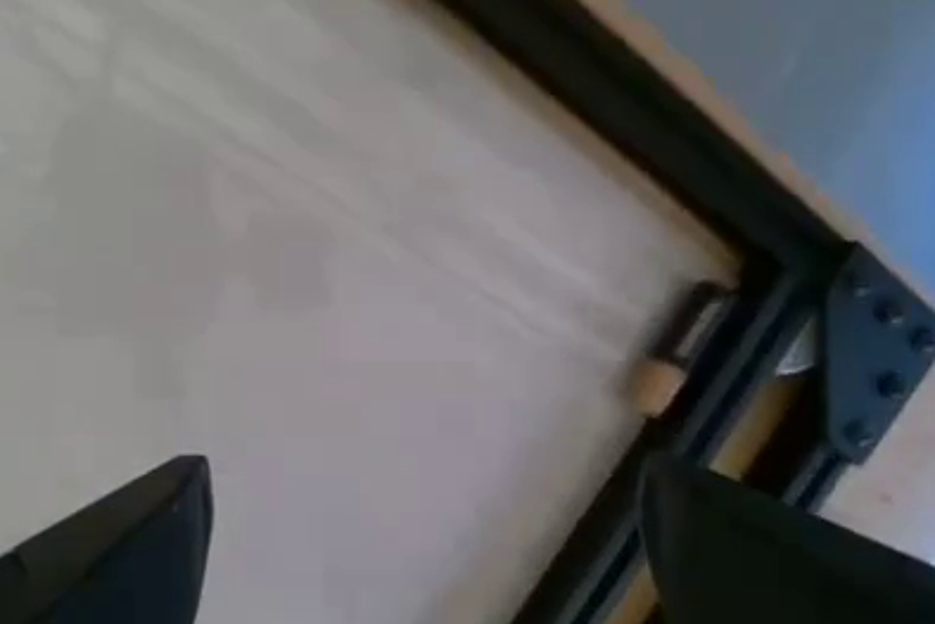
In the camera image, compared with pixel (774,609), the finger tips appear higher.
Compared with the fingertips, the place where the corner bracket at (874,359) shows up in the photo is higher.
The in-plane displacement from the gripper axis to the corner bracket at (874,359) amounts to 17.8 cm to the right and 3.9 cm down.
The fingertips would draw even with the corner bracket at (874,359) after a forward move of 16.9 cm.
